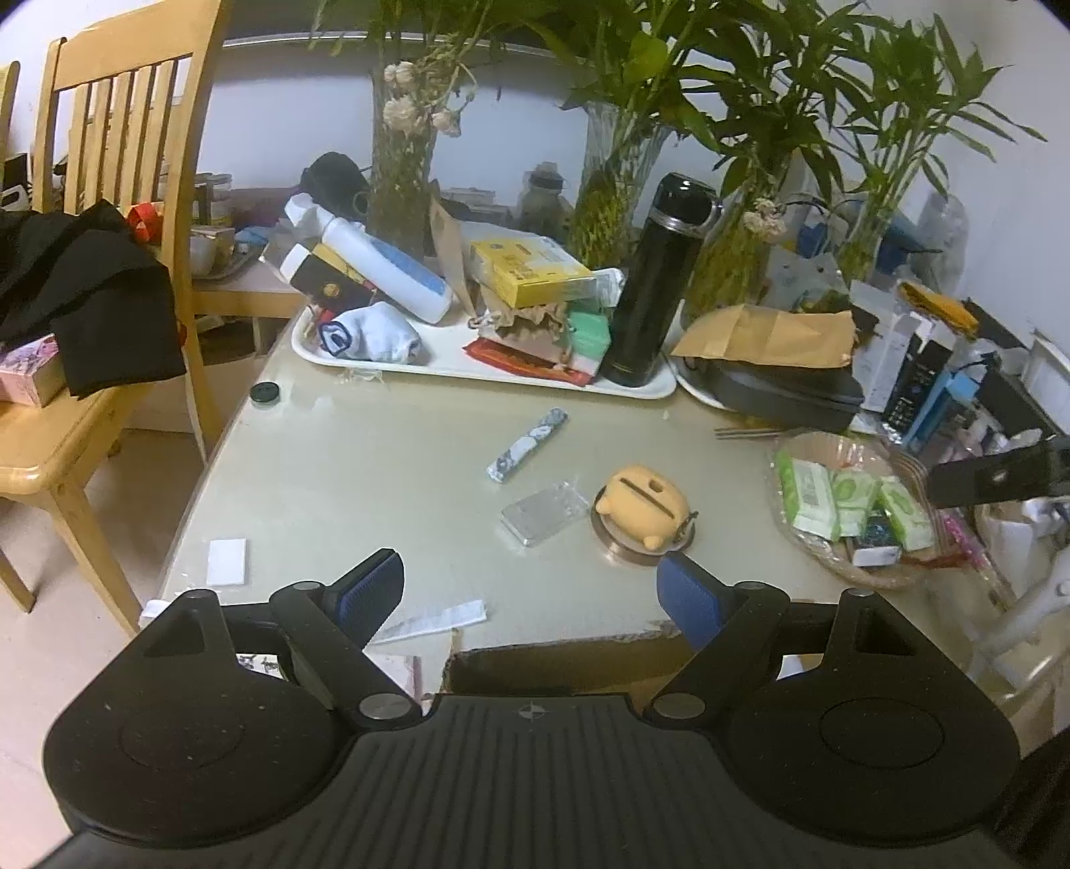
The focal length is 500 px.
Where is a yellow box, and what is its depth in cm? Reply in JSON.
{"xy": [533, 269], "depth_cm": 47.9}
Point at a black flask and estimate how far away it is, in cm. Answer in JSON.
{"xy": [685, 209], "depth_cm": 41.2}
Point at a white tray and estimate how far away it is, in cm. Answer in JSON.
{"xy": [443, 357], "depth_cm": 50.7}
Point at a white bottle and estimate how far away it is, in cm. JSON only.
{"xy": [392, 269], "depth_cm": 49.9}
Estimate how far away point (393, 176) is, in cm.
49.9
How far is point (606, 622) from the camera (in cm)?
32.1
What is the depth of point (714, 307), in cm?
65.7
